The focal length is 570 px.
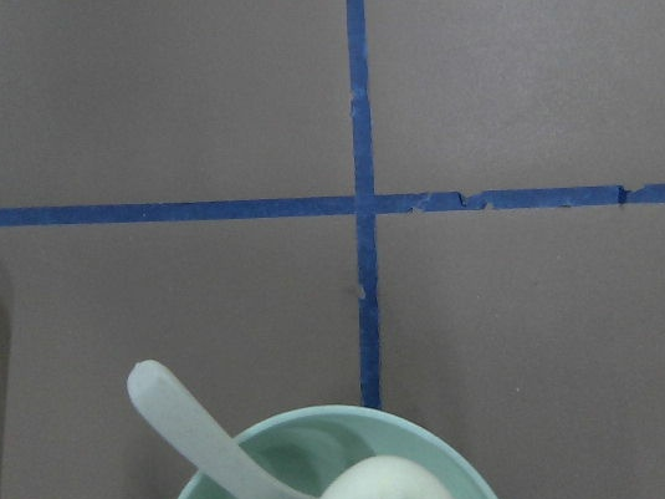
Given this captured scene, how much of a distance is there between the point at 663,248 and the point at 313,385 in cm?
18.0

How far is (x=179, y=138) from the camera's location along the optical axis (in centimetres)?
30.4

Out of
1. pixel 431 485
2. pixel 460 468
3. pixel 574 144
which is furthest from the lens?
pixel 574 144

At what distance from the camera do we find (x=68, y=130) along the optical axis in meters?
0.31

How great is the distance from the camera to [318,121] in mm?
300

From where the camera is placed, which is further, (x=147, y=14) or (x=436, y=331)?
(x=147, y=14)

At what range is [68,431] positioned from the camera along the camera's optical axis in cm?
28.0

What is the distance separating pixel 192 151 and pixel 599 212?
209 mm

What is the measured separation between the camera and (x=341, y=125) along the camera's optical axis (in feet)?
0.98

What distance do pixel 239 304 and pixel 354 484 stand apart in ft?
0.43

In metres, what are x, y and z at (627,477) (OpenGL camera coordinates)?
(0.132, -0.102, -0.257)

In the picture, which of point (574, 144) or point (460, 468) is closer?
point (460, 468)

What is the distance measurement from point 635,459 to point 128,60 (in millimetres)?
323

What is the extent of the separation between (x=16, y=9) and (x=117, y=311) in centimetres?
18.7

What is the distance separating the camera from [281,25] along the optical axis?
12.29 inches

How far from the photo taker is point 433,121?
0.969 feet

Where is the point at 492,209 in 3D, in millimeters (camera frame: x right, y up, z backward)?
(80, 20, -284)

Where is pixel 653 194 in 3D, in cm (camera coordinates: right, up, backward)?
(15.7, 2.7, -27.9)

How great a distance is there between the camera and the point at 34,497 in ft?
0.90

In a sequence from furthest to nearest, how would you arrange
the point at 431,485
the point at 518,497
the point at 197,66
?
the point at 197,66
the point at 518,497
the point at 431,485

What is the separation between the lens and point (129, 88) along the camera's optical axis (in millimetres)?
312

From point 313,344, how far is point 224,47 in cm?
16.7

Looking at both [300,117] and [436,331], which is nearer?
[436,331]
